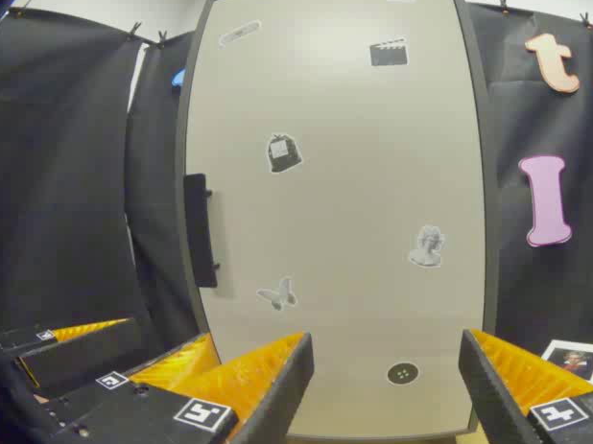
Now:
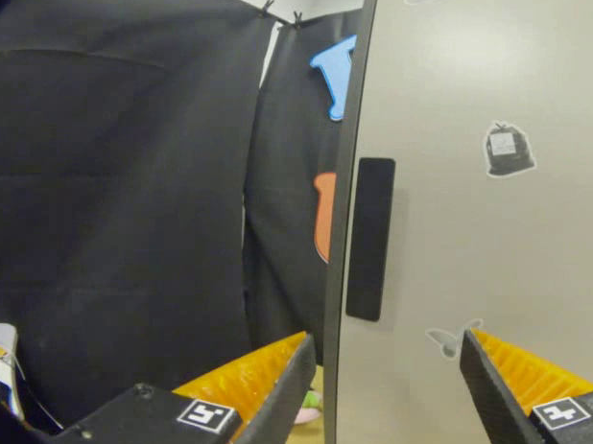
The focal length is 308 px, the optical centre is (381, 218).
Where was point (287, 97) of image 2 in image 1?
[153, 117]
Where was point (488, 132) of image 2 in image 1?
[269, 142]
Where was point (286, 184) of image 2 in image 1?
[158, 199]
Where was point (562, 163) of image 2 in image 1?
[323, 155]
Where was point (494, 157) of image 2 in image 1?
[274, 159]
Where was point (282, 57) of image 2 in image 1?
[148, 77]
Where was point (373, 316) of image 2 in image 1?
[213, 284]
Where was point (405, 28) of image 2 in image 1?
[217, 66]
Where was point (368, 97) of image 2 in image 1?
[191, 125]
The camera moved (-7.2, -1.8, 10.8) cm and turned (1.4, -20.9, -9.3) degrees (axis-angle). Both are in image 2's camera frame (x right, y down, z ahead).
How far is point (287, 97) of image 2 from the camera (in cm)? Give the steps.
In image 1: (153, 117)
Lens distortion: too large to triangulate
Depth by eye ≈ 93.5 cm
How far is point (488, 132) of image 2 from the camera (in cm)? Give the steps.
In image 1: (269, 142)
Lens distortion: too large to triangulate
Depth by eye ≈ 22.5 cm
